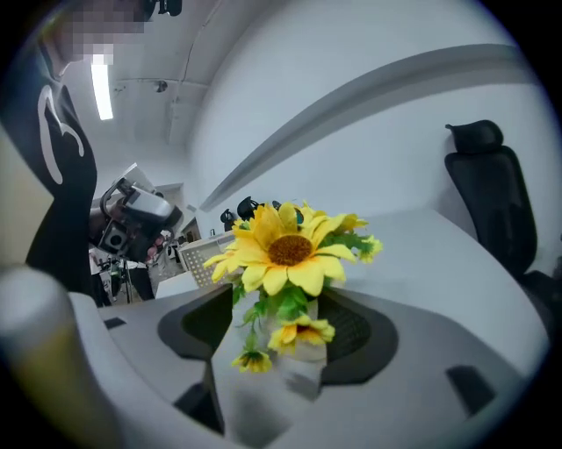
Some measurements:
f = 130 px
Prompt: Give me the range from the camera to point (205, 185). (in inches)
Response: about 76 inches

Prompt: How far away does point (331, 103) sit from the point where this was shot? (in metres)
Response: about 0.58 metres

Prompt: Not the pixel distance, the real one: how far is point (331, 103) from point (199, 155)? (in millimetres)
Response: about 2084 millimetres

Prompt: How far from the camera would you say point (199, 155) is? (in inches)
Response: about 74 inches

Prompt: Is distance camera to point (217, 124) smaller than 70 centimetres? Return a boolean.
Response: false

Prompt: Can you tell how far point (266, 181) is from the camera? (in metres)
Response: about 1.20 metres

